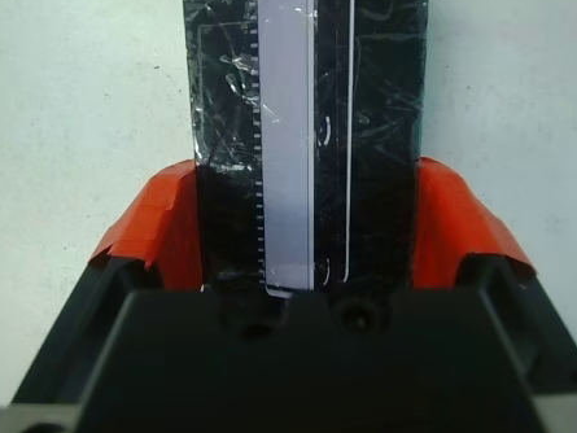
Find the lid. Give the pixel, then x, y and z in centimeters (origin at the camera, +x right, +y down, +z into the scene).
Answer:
(304, 33), at (0.4, -4.4, 9.3)

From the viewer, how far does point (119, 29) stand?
5.88 inches

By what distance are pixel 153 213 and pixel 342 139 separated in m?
0.050

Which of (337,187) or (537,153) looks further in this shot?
(537,153)

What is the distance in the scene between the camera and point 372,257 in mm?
108

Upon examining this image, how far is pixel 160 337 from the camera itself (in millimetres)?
55

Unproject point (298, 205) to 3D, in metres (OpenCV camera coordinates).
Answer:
(0.003, -0.003, 0.105)

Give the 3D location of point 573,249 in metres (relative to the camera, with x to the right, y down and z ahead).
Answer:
(0.107, 0.012, 0.142)

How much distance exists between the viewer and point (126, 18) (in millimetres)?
148

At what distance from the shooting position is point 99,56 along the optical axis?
15.2 cm

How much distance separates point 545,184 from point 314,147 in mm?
97

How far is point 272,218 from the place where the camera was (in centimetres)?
10.8

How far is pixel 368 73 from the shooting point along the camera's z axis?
9.6cm

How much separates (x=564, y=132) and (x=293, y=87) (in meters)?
0.108

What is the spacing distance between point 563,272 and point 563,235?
0.014 metres

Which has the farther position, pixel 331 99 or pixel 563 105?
pixel 563 105

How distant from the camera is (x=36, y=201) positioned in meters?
0.162
